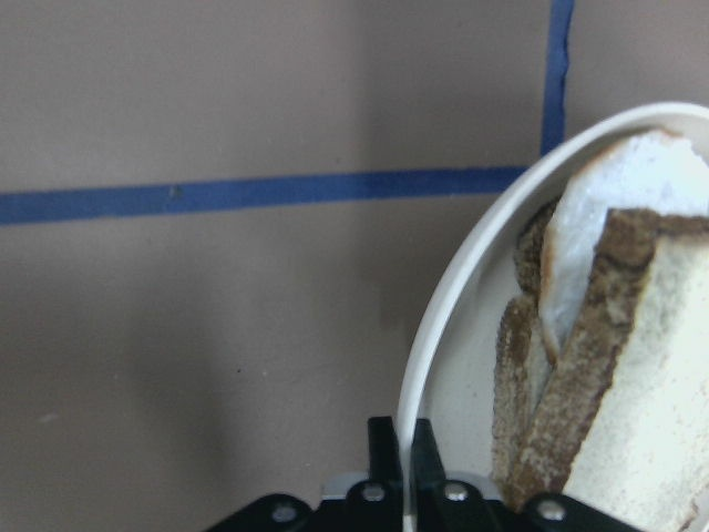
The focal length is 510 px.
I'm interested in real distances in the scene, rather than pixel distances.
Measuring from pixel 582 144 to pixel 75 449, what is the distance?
0.214 meters

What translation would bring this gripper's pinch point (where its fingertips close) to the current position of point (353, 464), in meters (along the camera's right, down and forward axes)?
(-0.014, 0.025, 0.054)

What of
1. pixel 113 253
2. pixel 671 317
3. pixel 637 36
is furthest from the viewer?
pixel 637 36

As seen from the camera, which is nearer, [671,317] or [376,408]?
[671,317]

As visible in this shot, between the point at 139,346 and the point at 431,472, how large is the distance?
11.2 cm

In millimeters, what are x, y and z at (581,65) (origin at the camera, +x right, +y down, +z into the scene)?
(83, -75, 191)

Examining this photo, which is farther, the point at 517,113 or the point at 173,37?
the point at 517,113

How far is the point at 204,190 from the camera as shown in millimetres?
172

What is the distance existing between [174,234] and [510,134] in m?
0.126

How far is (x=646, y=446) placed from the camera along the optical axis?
16.2cm

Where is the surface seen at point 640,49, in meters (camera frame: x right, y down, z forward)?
(0.108, -0.083, 0.195)

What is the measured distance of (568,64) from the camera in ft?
0.624

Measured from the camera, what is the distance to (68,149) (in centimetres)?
16.0

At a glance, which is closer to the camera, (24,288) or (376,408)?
(24,288)

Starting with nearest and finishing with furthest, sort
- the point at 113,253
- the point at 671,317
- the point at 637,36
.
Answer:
the point at 671,317 → the point at 113,253 → the point at 637,36

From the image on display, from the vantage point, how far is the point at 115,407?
185mm

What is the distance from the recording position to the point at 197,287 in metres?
0.180

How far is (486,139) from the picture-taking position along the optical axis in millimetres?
190

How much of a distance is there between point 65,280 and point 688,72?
24.4 cm

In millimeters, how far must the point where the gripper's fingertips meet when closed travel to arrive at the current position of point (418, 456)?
28

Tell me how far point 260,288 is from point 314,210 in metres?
0.034

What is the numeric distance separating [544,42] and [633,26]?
3.7 cm

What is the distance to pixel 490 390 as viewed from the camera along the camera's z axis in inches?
7.43

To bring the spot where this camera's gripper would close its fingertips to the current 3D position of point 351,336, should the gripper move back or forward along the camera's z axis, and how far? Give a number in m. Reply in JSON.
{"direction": "forward", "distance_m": 0.038}

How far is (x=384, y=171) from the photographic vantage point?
18.5cm

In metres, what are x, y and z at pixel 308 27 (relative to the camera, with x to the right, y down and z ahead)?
(-0.016, -0.078, 0.166)

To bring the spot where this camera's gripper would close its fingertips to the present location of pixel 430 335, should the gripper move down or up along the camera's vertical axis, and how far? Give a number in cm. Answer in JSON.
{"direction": "up", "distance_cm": 3.4}
